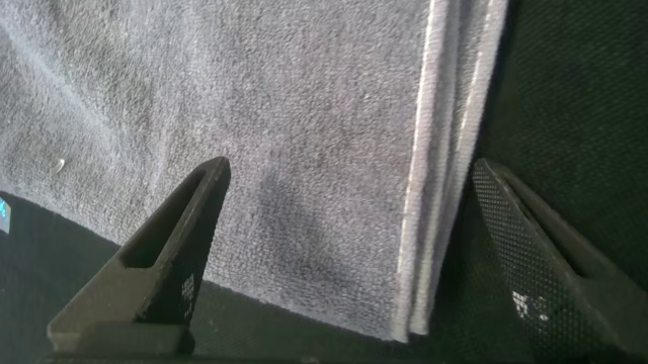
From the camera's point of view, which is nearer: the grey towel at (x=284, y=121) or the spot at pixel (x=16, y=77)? I'd say the grey towel at (x=284, y=121).
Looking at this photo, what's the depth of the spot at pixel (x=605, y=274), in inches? About 3.0 in.
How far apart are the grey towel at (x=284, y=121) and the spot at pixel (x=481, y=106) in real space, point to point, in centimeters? I'd say 7.9 cm.
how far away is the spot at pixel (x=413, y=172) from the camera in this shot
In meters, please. I'd estimate 0.122 m.
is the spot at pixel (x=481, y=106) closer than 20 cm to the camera yes
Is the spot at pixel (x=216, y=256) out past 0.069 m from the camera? yes
